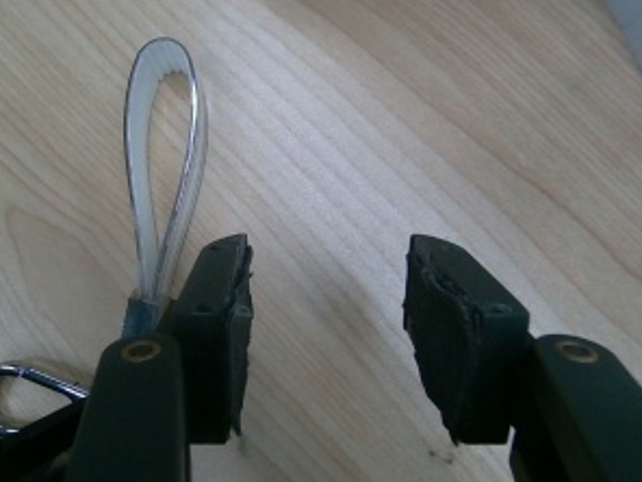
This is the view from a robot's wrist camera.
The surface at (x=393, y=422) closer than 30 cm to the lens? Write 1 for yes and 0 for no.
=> 1
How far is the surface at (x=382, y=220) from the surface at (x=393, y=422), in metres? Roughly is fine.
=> It's about 0.06 m.
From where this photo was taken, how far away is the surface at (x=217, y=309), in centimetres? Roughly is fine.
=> It's 7 cm away.
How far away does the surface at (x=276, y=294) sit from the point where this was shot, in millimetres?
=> It's 139 mm away.
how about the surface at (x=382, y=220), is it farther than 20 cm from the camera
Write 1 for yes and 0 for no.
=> 0
